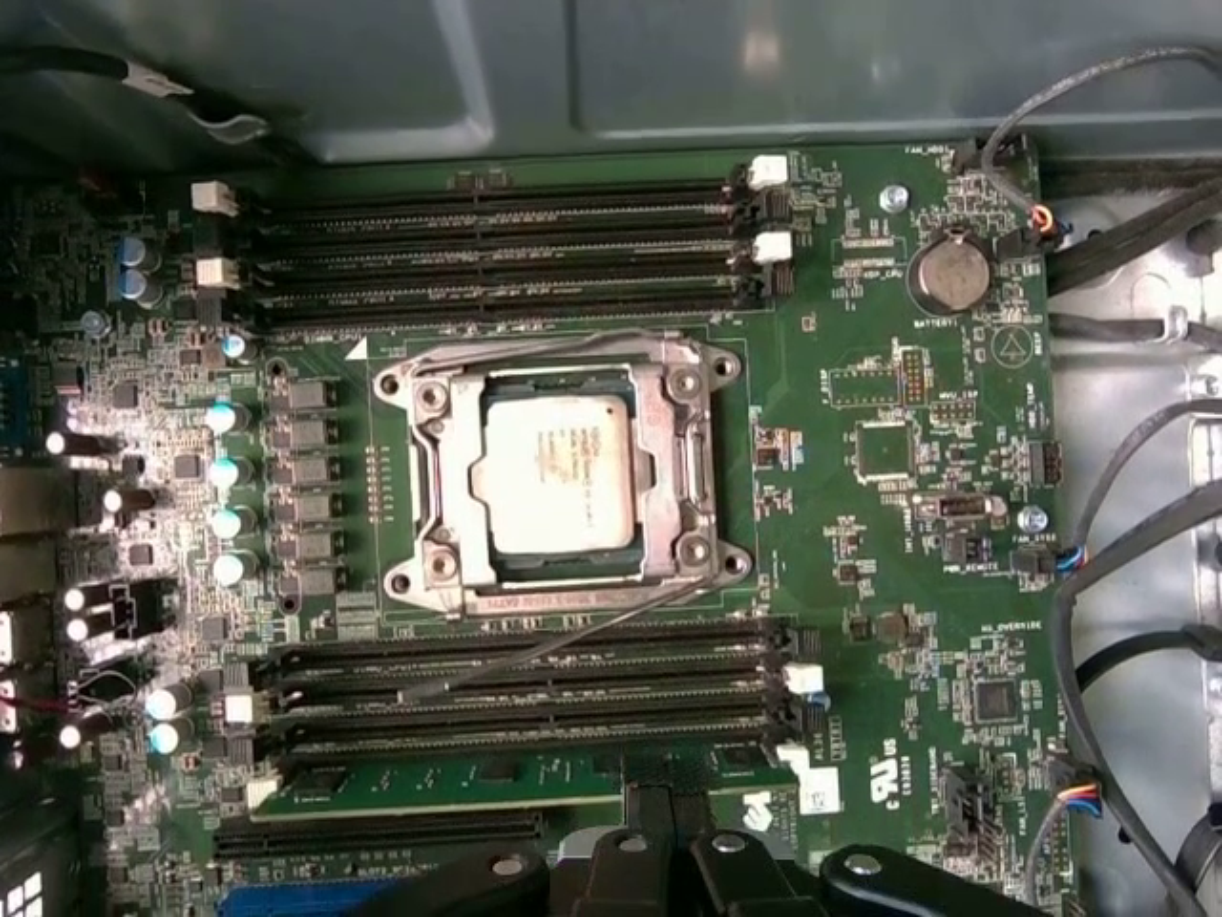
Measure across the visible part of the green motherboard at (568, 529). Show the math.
Real span ≈ 28.1 cm
Opposite edges: (61, 543), (1053, 516)
Span in the image = √((1053 - 61)² + (543 - 516)²) = 992 px
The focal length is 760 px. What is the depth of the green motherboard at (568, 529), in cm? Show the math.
Distance from the camera = focal length · real span / span in the image = 760 · 28.1 / 992 = 21.5 cm
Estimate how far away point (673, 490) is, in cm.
20.7
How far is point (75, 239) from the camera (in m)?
0.211
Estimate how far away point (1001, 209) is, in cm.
21.7
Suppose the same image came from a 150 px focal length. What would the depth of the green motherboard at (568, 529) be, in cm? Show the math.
Distance from the camera = focal length · real span / span in the image = 150 · 28.1 / 992 = 4.2 cm
